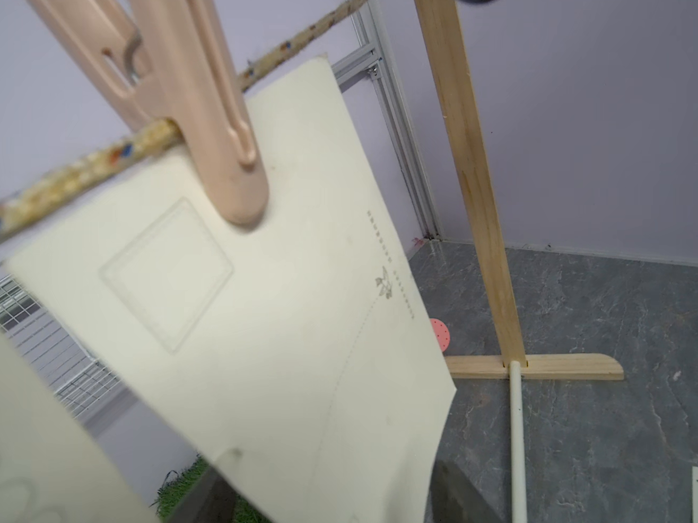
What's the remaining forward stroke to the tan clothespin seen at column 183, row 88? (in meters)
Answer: 0.013m
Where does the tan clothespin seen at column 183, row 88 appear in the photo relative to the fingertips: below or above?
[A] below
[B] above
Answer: B
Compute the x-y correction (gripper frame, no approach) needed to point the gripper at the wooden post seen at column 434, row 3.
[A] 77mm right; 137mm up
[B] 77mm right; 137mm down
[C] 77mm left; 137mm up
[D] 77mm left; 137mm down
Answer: A
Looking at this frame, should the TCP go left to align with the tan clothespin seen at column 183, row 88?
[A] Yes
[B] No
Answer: A
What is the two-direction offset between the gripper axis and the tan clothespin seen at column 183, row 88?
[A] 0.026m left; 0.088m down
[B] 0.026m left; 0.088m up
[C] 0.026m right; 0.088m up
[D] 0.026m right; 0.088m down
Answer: B
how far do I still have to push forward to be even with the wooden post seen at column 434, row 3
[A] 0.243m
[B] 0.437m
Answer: A
